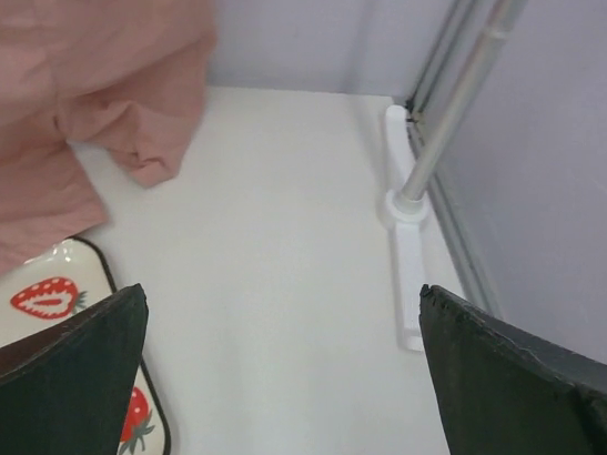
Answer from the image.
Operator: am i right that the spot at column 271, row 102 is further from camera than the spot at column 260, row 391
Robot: Yes.
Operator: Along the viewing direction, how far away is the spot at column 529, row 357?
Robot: It's roughly 0.088 meters from the lens.
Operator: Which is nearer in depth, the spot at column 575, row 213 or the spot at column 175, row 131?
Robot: The spot at column 575, row 213 is nearer.
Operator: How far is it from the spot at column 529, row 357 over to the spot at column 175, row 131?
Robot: I get 0.551 meters.
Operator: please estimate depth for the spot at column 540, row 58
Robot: The spot at column 540, row 58 sits about 0.521 meters away.
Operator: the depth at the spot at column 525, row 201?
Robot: Estimated at 0.543 meters.
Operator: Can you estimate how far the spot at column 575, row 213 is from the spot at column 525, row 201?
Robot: Somewhere around 0.072 meters.
